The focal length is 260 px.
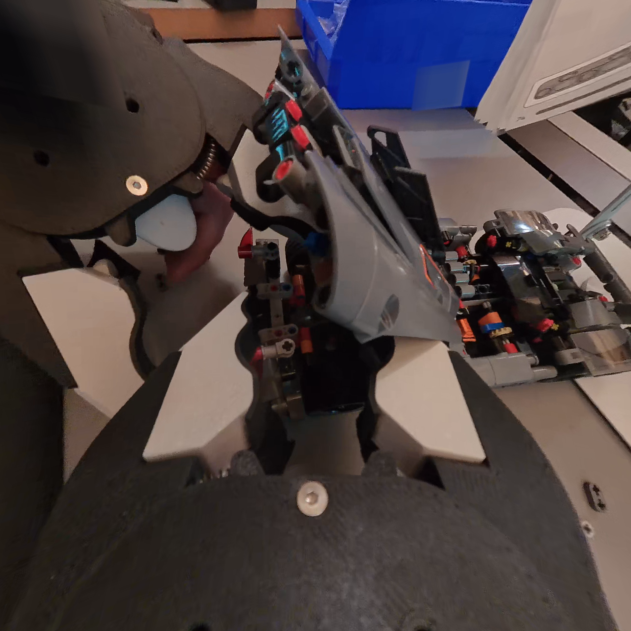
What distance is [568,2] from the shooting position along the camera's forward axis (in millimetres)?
139

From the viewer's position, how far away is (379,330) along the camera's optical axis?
0.08 metres

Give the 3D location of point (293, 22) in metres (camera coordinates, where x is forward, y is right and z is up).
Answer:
(0.424, -0.035, 0.470)

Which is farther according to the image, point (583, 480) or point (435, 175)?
point (435, 175)

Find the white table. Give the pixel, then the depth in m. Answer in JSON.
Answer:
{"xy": [478, 153], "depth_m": 0.330}

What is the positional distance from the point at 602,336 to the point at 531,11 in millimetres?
211

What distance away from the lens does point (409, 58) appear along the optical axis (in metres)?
0.31

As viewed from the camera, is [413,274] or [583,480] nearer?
[413,274]

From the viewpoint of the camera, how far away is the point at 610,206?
0.22 metres

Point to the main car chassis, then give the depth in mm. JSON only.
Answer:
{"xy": [512, 290], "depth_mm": 175}

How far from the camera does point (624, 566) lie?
147 mm

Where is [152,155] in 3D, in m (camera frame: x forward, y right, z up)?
(0.087, -0.053, 0.053)

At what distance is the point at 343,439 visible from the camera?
0.538 ft

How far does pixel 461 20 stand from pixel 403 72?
0.07 meters

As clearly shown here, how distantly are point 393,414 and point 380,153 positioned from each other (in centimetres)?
11.3

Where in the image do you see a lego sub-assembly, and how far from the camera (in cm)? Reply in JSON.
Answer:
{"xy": [358, 273], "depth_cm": 6.9}

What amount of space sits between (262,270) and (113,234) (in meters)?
0.08

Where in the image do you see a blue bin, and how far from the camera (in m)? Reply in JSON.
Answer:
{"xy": [409, 51], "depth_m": 0.302}

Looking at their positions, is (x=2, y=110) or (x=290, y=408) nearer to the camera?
(x=2, y=110)

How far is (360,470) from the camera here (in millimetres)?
157

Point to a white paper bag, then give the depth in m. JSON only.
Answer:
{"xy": [563, 68], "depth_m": 0.128}

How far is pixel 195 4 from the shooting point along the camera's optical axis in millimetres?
381
